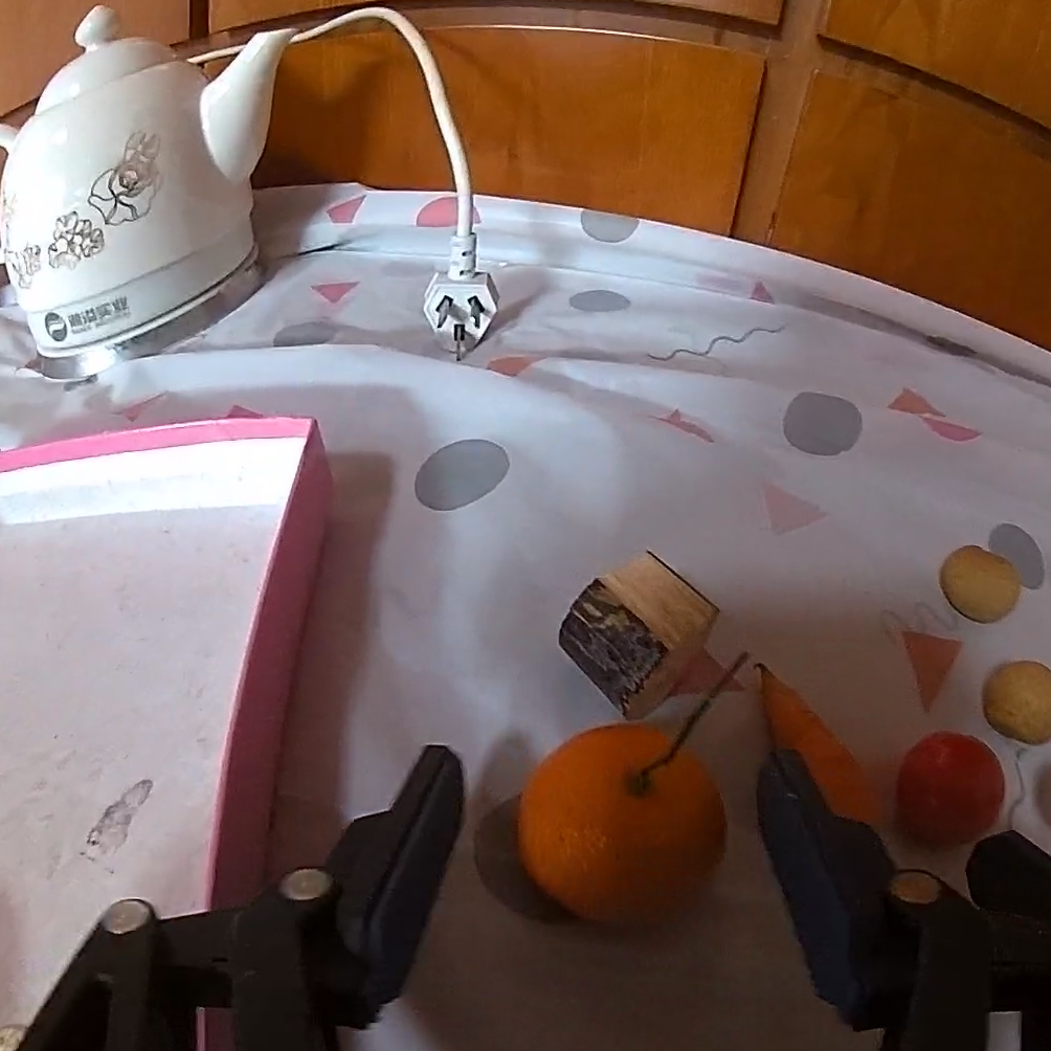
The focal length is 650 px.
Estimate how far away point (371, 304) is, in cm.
28.2
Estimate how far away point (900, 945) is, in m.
0.066
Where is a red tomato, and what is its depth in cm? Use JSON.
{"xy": [952, 786], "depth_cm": 13.4}
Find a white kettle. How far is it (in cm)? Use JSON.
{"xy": [123, 205], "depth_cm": 19.2}
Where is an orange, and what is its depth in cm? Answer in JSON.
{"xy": [622, 833], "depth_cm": 10.7}
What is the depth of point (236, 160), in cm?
23.0
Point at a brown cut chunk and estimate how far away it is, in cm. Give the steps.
Location: (638, 634)
Edge pixels: (593, 685), (697, 589)
Span in pixels = √((697 - 593)² + (685 - 589)²) = 142 px
Real span ≈ 3.3 cm
Depth = focal length × real span / span in pixels = 650 × 3.3 / 142 = 15.1 cm
